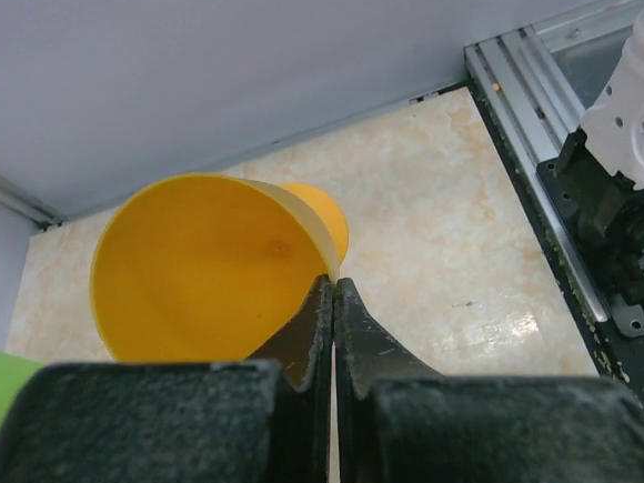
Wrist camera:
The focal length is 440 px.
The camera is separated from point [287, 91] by 606 millimeters.
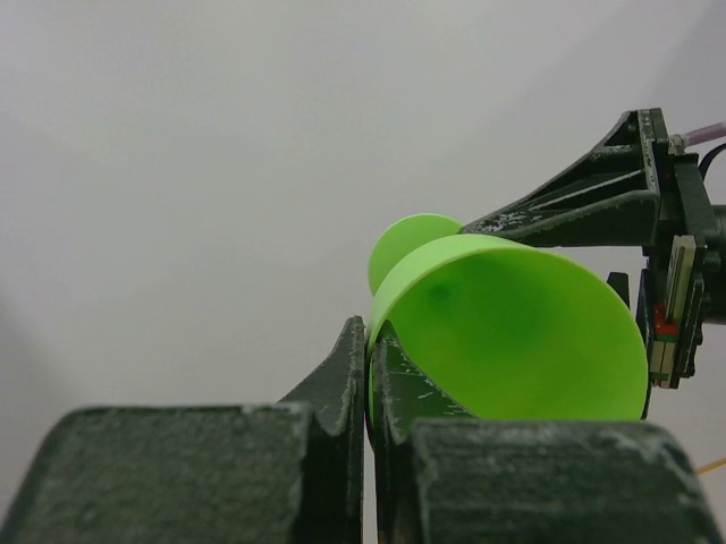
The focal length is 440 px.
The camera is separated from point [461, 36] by 544 millimeters.
